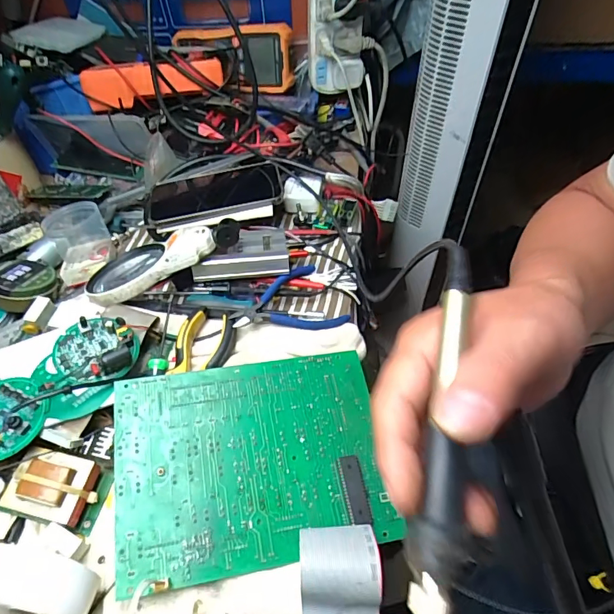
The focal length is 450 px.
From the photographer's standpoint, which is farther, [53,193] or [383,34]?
[383,34]

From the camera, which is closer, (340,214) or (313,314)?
(313,314)

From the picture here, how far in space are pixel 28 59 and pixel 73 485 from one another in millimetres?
528

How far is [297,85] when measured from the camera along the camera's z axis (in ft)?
2.25

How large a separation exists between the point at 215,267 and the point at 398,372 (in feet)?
1.00

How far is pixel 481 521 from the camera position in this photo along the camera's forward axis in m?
0.17

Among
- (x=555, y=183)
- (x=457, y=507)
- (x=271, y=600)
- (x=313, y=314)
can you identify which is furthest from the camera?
(x=555, y=183)

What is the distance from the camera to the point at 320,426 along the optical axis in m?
0.38

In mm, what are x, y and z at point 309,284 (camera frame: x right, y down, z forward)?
(2, -26, 498)

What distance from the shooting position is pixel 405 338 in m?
0.22

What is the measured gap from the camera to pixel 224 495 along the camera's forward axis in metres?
0.34

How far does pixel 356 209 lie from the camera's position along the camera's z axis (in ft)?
1.92

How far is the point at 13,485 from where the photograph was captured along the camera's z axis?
1.095 ft

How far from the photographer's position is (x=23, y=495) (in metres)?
0.33

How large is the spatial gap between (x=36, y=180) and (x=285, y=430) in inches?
19.60

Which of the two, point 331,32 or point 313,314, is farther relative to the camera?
point 331,32

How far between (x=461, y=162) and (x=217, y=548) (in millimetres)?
649

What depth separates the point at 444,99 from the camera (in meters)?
0.69

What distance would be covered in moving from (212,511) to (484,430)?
24.5 cm

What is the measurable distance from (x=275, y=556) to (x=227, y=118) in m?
0.52

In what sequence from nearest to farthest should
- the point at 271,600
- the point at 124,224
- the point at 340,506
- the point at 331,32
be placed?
the point at 271,600
the point at 340,506
the point at 124,224
the point at 331,32

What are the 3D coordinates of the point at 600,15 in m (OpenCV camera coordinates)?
(0.430, -0.428, 0.677)

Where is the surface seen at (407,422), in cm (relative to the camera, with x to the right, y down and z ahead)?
(4.1, 4.7, 18.5)
